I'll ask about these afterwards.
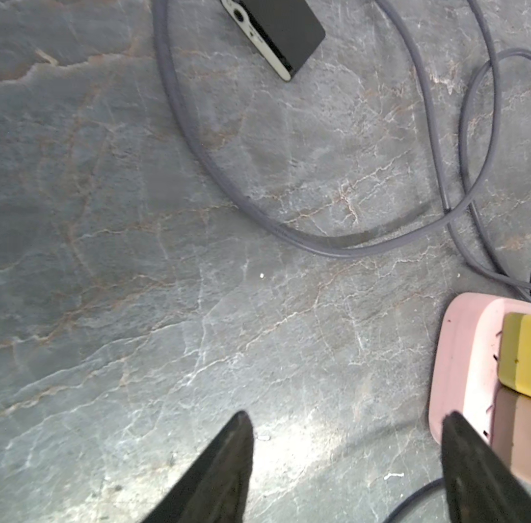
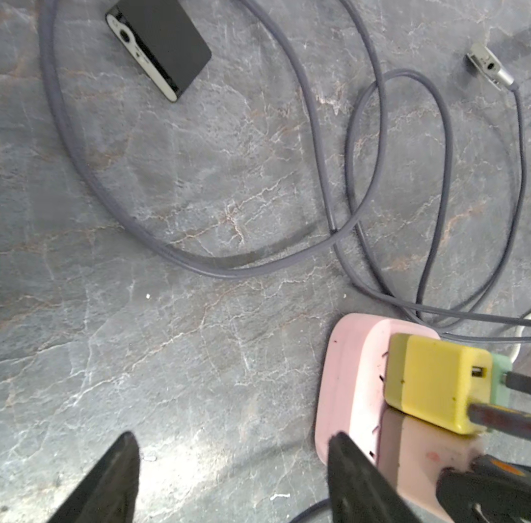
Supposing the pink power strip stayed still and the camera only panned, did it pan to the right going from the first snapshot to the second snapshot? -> yes
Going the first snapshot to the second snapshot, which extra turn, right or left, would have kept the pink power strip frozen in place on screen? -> left
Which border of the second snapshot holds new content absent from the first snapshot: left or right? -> right
